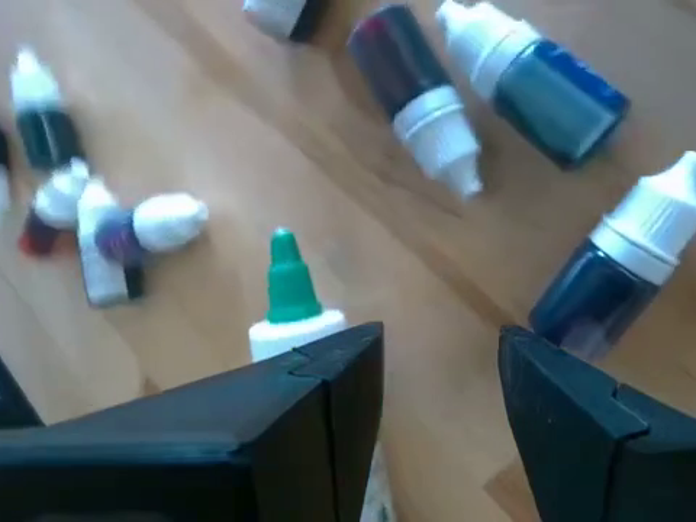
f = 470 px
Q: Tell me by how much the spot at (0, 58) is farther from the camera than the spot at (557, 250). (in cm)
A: 12.9
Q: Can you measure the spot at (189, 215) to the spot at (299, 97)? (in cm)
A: 5.5
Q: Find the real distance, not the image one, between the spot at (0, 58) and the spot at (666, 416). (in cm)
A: 29.6
